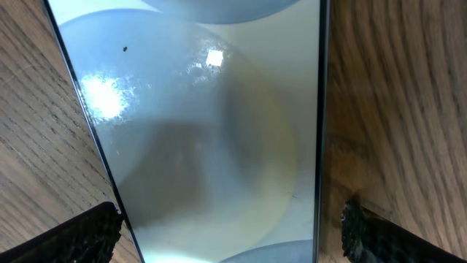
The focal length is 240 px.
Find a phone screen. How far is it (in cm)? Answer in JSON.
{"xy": [211, 124], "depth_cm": 7.7}
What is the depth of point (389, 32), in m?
0.070
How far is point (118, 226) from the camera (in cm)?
9.7
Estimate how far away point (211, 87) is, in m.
0.072
